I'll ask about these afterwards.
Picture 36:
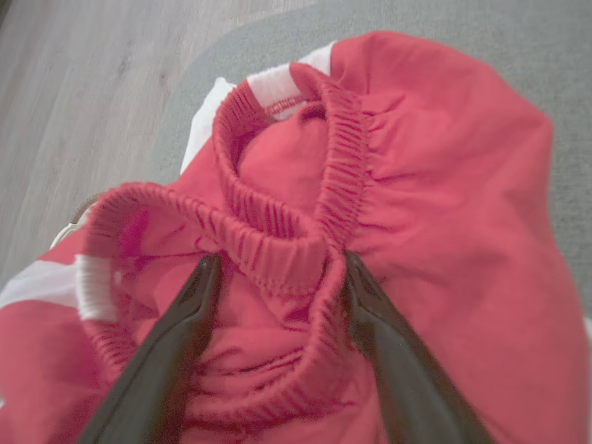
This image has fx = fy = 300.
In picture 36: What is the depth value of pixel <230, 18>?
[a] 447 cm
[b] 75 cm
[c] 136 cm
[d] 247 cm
b
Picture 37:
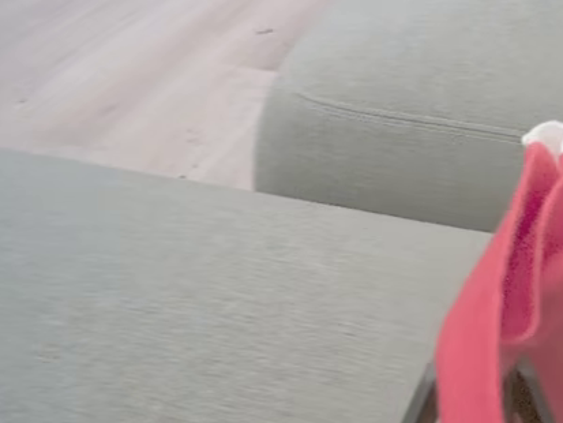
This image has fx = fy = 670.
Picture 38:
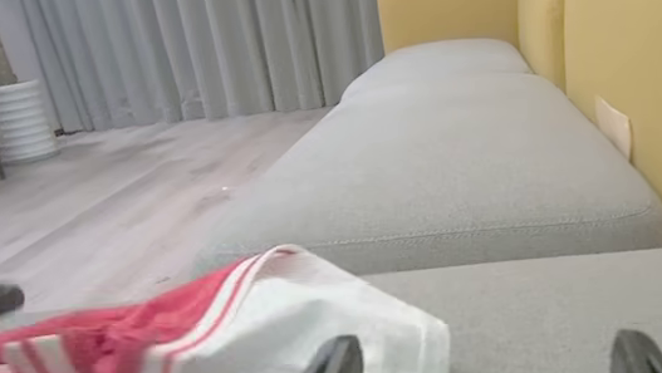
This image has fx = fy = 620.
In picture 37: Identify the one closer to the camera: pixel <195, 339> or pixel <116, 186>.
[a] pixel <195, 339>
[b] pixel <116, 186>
a
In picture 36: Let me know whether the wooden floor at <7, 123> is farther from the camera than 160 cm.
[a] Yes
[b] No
b
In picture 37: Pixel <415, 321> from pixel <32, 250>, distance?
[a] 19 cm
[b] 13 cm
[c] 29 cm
a
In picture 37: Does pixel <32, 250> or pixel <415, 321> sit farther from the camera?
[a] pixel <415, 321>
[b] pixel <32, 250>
b
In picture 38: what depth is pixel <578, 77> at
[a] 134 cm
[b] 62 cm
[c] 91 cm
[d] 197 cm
a
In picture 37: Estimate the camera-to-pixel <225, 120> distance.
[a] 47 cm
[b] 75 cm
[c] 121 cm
c
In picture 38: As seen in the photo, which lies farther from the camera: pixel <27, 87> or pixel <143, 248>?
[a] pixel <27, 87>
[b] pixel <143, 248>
a
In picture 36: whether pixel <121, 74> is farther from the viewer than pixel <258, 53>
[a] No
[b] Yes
b
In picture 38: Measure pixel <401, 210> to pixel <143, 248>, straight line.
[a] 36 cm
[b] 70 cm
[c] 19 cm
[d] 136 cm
d
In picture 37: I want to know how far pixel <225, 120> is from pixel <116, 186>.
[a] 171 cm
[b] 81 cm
b
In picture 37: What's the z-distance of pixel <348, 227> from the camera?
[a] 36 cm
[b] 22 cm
a
